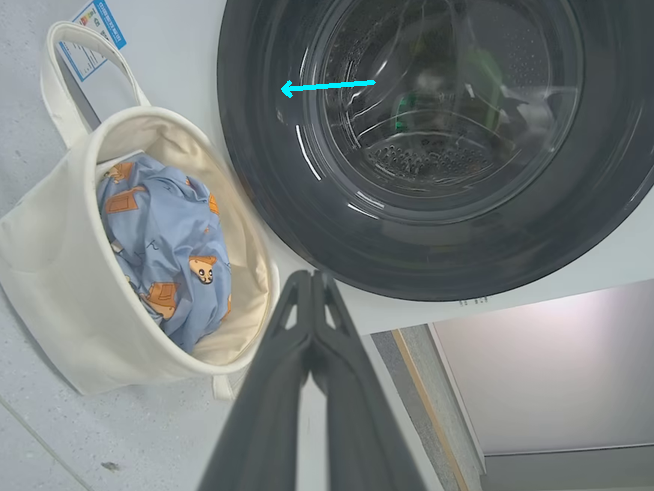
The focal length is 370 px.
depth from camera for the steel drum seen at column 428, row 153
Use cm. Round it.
48 cm
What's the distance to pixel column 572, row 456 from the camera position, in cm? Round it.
191 cm
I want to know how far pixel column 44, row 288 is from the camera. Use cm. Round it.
38 cm
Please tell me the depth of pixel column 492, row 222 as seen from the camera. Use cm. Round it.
45 cm
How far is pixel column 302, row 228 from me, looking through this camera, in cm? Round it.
50 cm
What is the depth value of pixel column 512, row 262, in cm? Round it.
45 cm
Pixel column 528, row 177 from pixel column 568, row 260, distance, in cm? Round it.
11 cm
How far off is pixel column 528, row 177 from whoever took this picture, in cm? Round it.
43 cm
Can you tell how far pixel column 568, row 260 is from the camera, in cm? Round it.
42 cm
